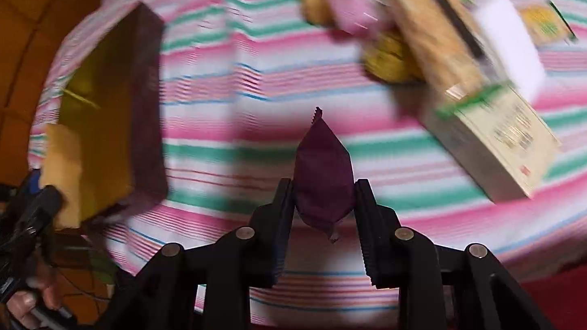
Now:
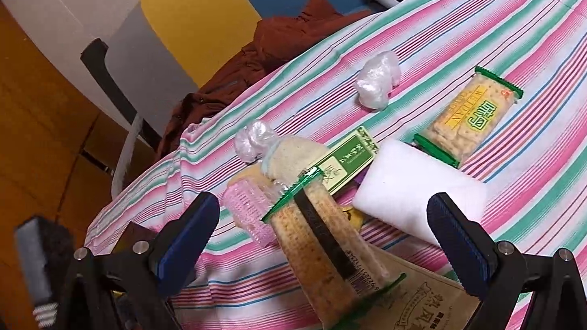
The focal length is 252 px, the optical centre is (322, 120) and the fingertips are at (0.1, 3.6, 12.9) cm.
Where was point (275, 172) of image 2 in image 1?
out of view
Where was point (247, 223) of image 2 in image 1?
out of view
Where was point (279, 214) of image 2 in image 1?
out of view
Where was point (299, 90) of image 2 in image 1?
out of view
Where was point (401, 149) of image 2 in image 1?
[506, 3]
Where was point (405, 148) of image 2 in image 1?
[509, 5]
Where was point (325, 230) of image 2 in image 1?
[455, 17]
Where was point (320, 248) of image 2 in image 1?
[450, 28]
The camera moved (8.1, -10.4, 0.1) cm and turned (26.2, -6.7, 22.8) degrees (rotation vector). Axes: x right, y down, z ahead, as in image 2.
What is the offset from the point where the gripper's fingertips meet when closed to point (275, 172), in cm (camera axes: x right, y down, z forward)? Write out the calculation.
Same point in image 1: out of view, so can't triangulate
Depth ≈ 25.2 cm
Right of the camera ≈ -4.9 cm
Down from the camera ≈ 5.4 cm
From the fingertips = (right, down, depth) - fingertips = (-4.9, 5.4, 25.2) - (0.1, 3.6, 12.9) = (-5.0, 1.8, 12.3) cm
Would closing now pinch that exact spot? no
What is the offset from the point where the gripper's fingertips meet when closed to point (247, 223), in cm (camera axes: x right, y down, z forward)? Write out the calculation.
Same point in image 1: out of view, so can't triangulate
Depth ≈ 20.1 cm
Right of the camera ≈ -6.7 cm
Down from the camera ≈ 9.1 cm
From the fingertips = (right, down, depth) - fingertips = (-6.7, 9.1, 20.1) - (0.1, 3.6, 12.9) = (-6.8, 5.5, 7.2) cm
Would closing now pinch that exact spot? no
